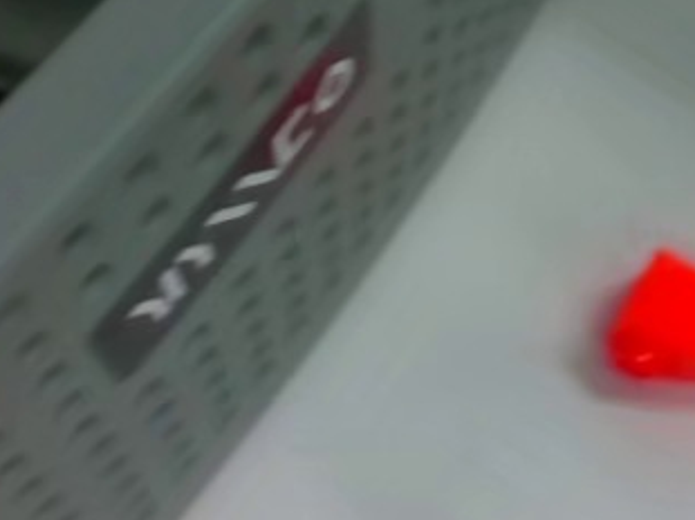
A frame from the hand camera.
Input: What's the camera depth reading for the surface at [169, 505]?
(A) 23.7 cm (B) 39.5 cm
Output: A
Input: What's the distance from my viewpoint to the surface at [541, 10]?
(A) 21.4 cm (B) 31.1 cm
Output: B
Input: Depth order question: does the surface at [427, 180] come after the surface at [272, 88] going away from the camera?
(A) No (B) Yes
Output: B
Input: When you look at this photo, can you tell me which of the two, the surface at [164, 480] or the surface at [77, 353], is positioned farther away from the camera that took it?
(A) the surface at [77, 353] (B) the surface at [164, 480]
Output: B
Input: What's the depth to the surface at [122, 231]?
(A) 6.9 cm (B) 33.1 cm (C) 15.1 cm (D) 72.3 cm
Output: C
Input: Estimate, in the real 3D scene, the distance from the surface at [427, 180] to the surface at [272, 88].
(A) 7.3 cm (B) 4.9 cm (C) 10.9 cm (D) 16.4 cm
Output: C
Input: How far is the surface at [164, 480] to the surface at [77, 353]?
(A) 6.7 cm (B) 13.8 cm
Output: A
Input: If I drew a straight line from the surface at [169, 505] to the surface at [122, 231], how long would it be?
(A) 9.7 cm (B) 16.4 cm (C) 27.7 cm
Output: A
